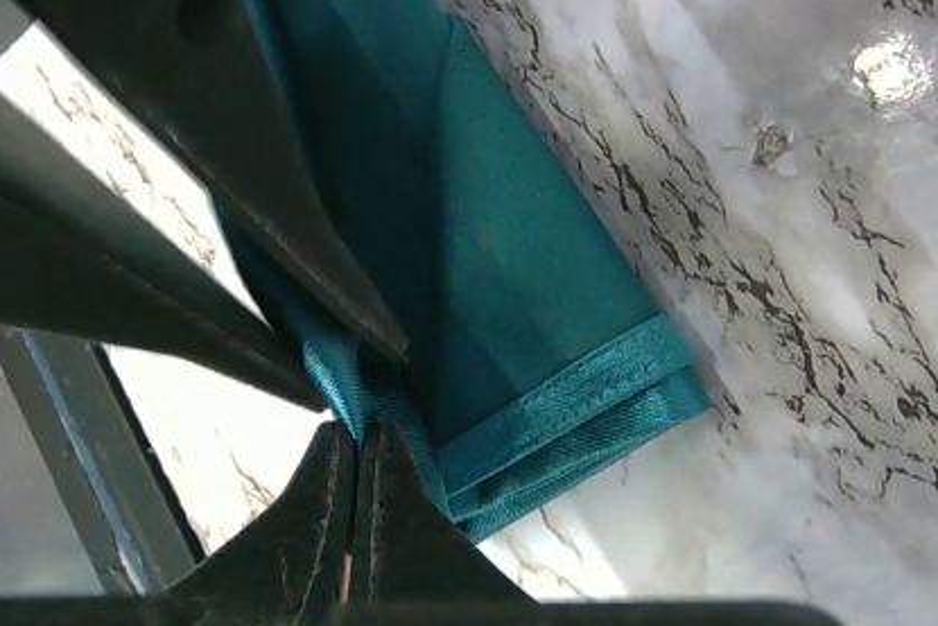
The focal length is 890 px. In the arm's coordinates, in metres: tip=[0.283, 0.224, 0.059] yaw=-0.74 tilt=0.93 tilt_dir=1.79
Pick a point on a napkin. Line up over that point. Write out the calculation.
Napkin: pixel (509, 233)
Where the gripper would land: (478, 394)
Error right in the image ≈ 0.000 m
Error up in the image ≈ 0.030 m
Image right, in the arm's axes = (cos(yaw), sin(yaw)) = (cos(-0.74), sin(-0.74)) = (0.738, -0.674)
Image up, in the arm's axes = (-sin(yaw), cos(yaw)) = (0.674, 0.738)
Move = error right × image right + error up × image up = 0.000 × (0.738, -0.674) + 0.030 × (0.674, 0.738) = (0.020, 0.022) m
Goal = tip + move = (0.283, 0.224) + (0.020, 0.022) = (0.303, 0.246) m
Length of the move = √(0.020² + 0.022²) = 0.030 m
Lined up already (within 0.02 m)? 0.030 ≥ 0.02, so no
